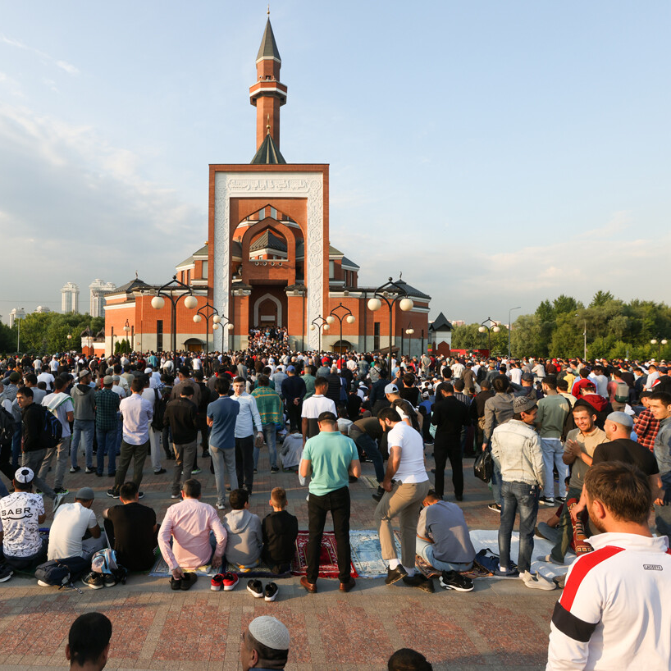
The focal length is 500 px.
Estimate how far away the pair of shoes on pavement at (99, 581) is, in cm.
486.7
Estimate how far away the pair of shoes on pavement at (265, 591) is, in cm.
464.5
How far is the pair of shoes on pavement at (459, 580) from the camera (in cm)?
480.1
